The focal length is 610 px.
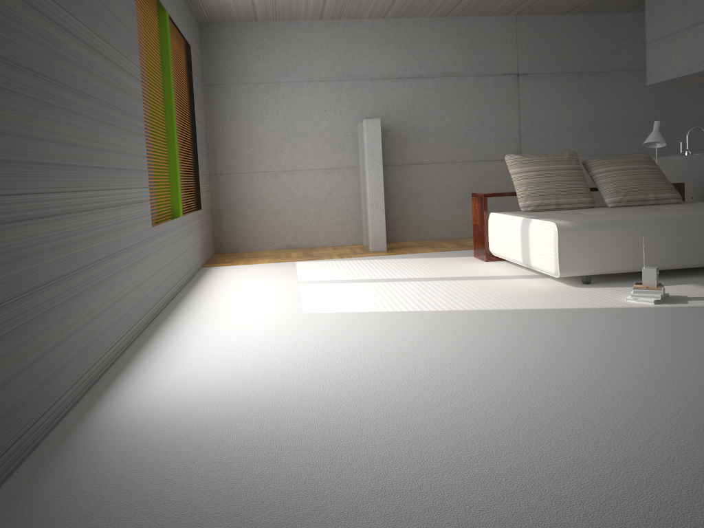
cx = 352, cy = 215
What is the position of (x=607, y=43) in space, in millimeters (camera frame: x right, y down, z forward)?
(3732, -2509, 8879)

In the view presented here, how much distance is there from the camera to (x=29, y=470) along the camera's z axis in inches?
83.6

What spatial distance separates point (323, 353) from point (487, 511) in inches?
67.5

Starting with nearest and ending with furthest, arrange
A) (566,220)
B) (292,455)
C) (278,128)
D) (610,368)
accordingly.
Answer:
(292,455) → (610,368) → (566,220) → (278,128)

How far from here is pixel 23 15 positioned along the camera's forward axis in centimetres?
241

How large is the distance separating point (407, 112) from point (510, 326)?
17.5 ft

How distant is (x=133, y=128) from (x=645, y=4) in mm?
6921

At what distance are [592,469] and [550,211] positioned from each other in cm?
436

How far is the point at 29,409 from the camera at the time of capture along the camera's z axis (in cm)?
227

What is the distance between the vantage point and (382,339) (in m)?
3.57

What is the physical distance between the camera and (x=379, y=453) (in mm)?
2116

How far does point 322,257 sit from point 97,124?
14.2ft

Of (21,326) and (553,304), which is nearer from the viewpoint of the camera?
(21,326)

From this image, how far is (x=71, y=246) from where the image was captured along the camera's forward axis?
280 centimetres

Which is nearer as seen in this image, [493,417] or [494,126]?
[493,417]

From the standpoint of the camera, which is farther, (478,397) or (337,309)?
(337,309)

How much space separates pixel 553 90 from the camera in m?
8.83

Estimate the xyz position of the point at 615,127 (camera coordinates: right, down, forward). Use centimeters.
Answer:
(389, -130, 897)

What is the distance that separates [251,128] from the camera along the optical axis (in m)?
8.37

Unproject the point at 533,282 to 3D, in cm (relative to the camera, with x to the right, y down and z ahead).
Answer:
(153, 56, 512)

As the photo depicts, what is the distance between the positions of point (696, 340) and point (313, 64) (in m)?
6.33

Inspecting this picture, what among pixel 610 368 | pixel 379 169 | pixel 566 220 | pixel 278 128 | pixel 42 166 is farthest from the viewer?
pixel 278 128

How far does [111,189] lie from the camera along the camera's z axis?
352cm
